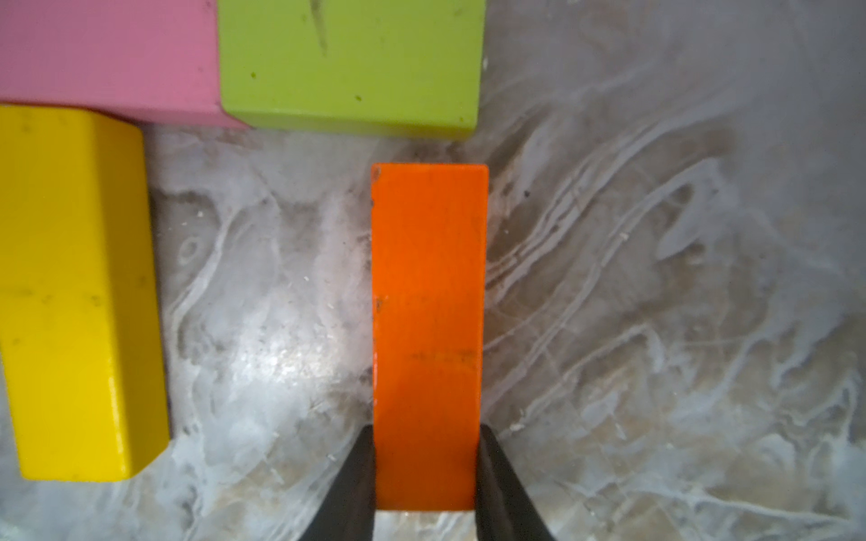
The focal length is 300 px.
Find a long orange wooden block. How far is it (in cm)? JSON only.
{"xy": [428, 199], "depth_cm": 7.5}
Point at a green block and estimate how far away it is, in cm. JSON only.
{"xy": [356, 66], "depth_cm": 6.9}
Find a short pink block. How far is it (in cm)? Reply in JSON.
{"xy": [124, 59], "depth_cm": 6.8}
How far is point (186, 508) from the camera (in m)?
0.101
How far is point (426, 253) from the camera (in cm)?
7.6
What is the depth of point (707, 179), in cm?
8.9
